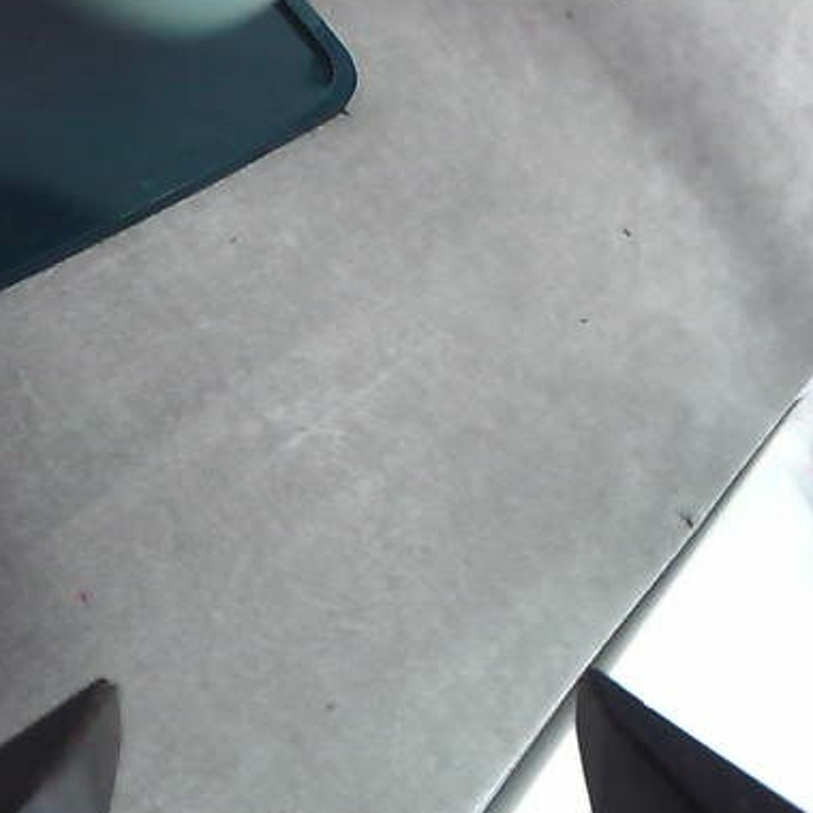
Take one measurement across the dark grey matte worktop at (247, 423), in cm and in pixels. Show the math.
Real span: about 25.2 cm
Opposite edges: (65, 265), (560, 696)
Span in the image = sqrt((560 - 65)^2 + (696 - 265)^2) = 656 px
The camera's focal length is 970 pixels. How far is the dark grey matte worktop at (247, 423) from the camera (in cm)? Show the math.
Distance = focal length * real span / span in the image = 970 * 25.2 / 656 = 37.3 cm
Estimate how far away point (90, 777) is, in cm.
10.9
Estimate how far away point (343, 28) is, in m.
0.475
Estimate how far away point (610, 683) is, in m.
0.121
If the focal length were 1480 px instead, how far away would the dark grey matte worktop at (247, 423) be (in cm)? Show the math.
Distance = focal length * real span / span in the image = 1480 * 25.2 / 656 = 56.9 cm
